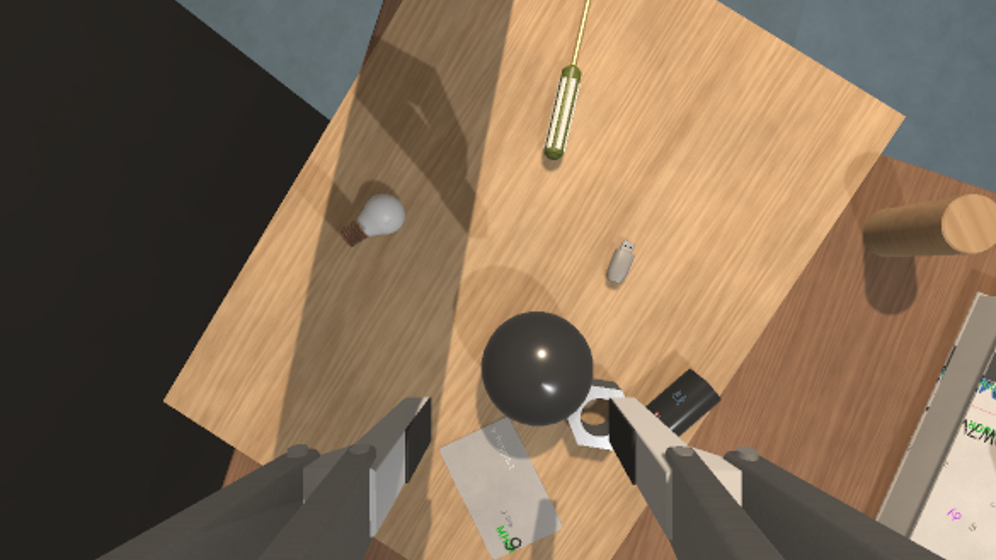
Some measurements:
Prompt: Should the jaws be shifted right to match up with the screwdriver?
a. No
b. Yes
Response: b.

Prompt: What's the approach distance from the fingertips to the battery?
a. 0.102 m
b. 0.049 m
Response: a.

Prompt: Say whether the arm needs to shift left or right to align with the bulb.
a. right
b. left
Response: b.

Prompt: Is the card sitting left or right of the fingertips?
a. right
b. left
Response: b.

